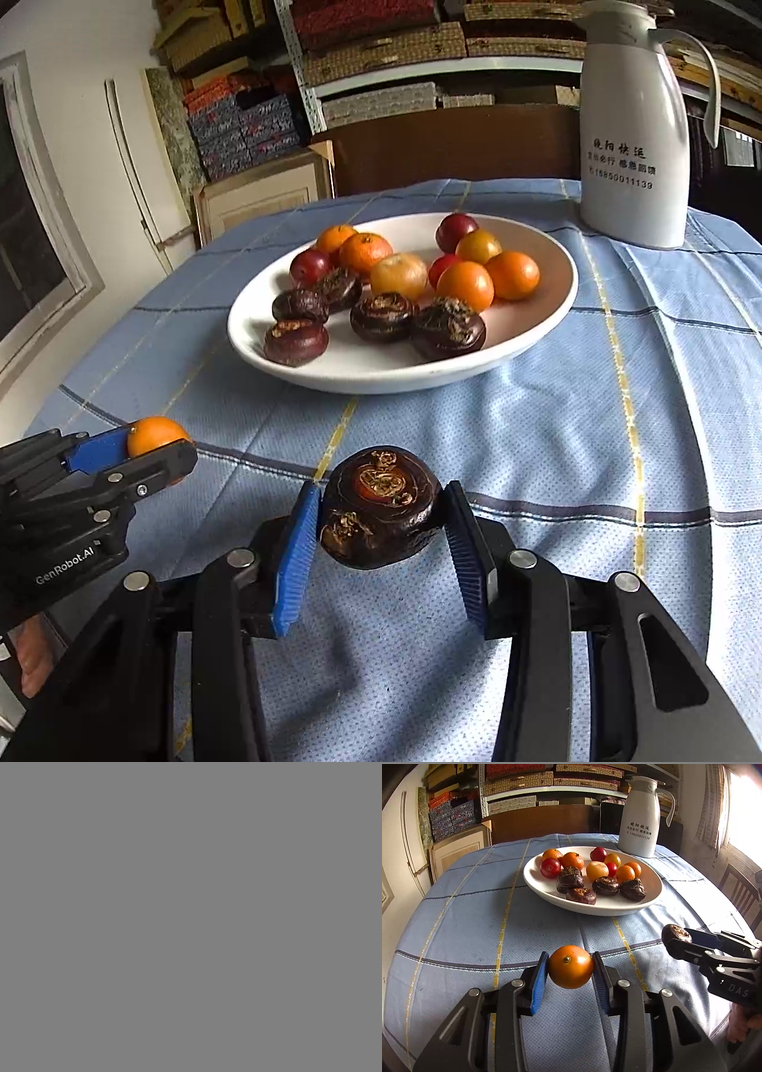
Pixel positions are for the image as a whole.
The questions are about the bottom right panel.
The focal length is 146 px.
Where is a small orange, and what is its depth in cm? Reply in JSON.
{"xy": [570, 966], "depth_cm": 10.1}
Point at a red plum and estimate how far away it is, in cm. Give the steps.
Position in the image: (550, 868)
Edge pixels: (540, 866), (561, 870)
Apparent size = sqrt((561 - 540)**2 + (870 - 866)**2) = 21 px
Actual size ~ 3.8 cm
Distance = focal length * actual size / apparent size = 146 * 3.8 / 21 = 26.4 cm
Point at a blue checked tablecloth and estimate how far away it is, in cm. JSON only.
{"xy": [465, 929], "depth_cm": 18.5}
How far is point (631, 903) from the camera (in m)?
0.215
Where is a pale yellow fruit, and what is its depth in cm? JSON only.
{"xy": [597, 870], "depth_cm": 23.9}
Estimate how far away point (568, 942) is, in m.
0.176
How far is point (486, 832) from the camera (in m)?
0.824
